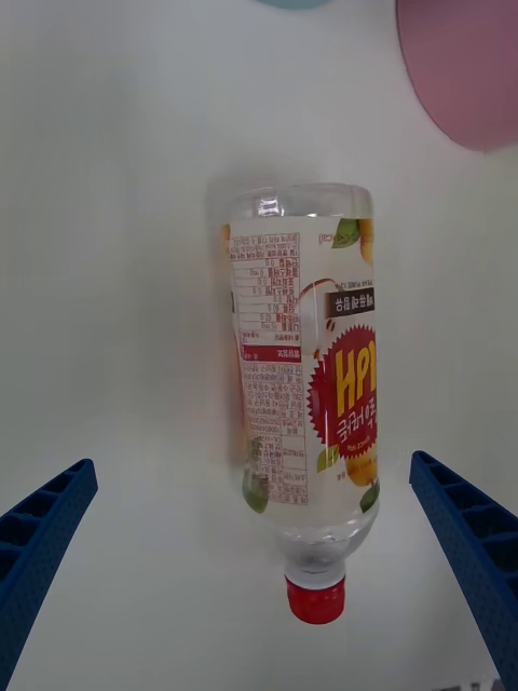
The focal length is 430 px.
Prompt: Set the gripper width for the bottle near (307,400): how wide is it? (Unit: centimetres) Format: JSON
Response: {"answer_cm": 8}

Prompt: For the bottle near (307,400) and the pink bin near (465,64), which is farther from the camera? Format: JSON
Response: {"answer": "pink bin"}

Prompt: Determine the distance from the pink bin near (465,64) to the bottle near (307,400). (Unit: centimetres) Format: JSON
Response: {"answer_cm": 20}

